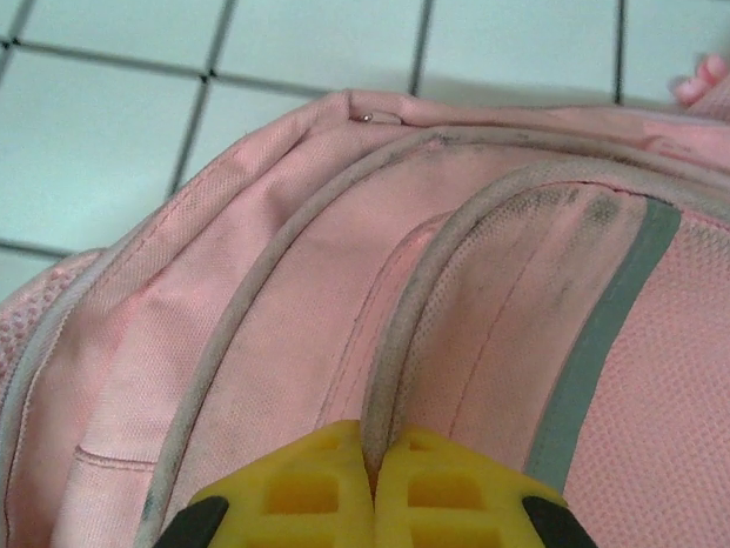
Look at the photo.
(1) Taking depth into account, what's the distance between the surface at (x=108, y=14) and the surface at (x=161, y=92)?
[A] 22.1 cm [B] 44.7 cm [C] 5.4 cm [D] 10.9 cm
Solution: C
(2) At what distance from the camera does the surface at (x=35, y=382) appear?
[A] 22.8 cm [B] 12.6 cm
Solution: B
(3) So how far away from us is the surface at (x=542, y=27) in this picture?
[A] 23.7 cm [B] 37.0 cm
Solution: A
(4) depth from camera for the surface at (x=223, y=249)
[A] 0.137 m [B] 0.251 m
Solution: A
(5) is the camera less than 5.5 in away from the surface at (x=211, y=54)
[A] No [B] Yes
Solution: A
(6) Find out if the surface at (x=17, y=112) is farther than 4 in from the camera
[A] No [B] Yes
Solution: B
